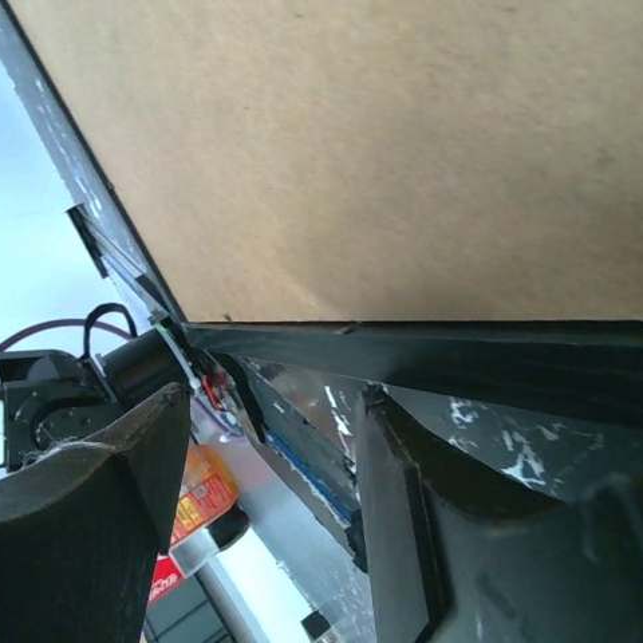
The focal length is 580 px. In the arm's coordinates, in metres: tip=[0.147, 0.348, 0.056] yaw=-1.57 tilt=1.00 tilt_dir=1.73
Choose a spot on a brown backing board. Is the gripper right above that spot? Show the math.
Brown backing board: at (394, 160)
Going straight down, the gripper lands at: (356, 343)
Gap right in the picture ≈ 0.000 m
Gap up in the picture ≈ 0.063 m
Picture right, in the arm's axes = (cos(yaw), sin(yaw)) = (cos(-1.57), sin(-1.57)) = (0.001, -1.000)
Picture up, in the arm's axes = (-sin(yaw), cos(yaw)) = (1.000, 0.001)
Move = gap right × picture right + gap up × picture up = 0.000 × (0.001, -1.000) + 0.063 × (1.000, 0.001) = (0.063, 0.000) m
New position = tip + move = (0.147, 0.348) + (0.063, 0.000) = (0.210, 0.348) m
Length of the move = √(0.063² + 0.000²) = 0.063 m
Lined up (within 0.02 m)? 0.063 ≥ 0.02, so no
